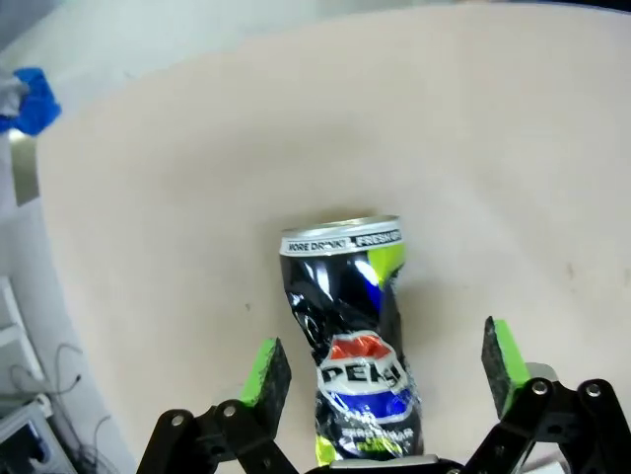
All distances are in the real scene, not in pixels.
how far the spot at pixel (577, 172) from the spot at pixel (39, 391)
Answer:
183.8 cm.
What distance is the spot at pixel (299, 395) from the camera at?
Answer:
19.4 cm.
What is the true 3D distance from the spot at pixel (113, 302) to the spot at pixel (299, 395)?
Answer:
12.6 cm.
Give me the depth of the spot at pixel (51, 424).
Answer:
117.2 cm.
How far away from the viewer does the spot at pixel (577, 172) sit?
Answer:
17.2 cm.
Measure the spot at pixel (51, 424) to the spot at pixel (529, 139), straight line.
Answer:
189.9 cm.
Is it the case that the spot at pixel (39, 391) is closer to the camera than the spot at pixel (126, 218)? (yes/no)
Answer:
No.
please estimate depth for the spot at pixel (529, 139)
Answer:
17.3 cm.
